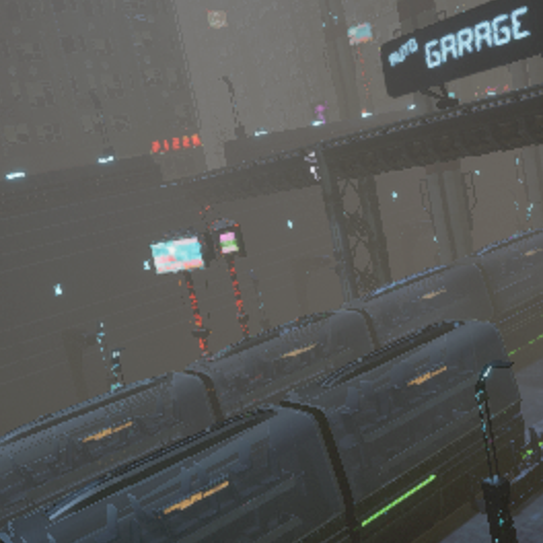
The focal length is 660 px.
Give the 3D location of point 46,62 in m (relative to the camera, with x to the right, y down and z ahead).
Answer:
(-17.14, -15.72, 48.53)

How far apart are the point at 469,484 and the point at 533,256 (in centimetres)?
1958

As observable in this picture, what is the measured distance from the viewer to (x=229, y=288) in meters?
45.0

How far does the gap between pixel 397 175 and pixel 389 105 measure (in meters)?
25.8

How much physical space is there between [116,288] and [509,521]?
2795 cm

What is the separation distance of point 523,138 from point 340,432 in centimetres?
1321

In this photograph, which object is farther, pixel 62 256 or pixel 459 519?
pixel 62 256

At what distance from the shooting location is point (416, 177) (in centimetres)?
5775

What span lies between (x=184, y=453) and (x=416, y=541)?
9.38 metres

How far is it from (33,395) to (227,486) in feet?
81.2

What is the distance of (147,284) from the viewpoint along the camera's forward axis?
4141 cm

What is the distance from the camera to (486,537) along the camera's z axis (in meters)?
18.9

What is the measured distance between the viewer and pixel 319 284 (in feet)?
165

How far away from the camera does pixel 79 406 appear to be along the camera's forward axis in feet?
68.6

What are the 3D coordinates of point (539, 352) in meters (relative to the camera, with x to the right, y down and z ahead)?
(14.07, 4.36, 36.45)

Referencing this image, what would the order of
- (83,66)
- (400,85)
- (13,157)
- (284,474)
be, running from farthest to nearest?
(83,66) → (13,157) → (400,85) → (284,474)

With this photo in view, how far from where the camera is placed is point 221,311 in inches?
1751

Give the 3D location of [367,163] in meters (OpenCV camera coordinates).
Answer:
(4.25, -4.95, 30.99)

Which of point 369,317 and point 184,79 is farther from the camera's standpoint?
point 184,79

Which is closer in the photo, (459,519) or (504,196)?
(459,519)

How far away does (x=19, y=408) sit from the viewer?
3588 centimetres

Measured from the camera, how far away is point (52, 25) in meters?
47.4

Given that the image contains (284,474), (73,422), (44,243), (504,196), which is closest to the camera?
(284,474)
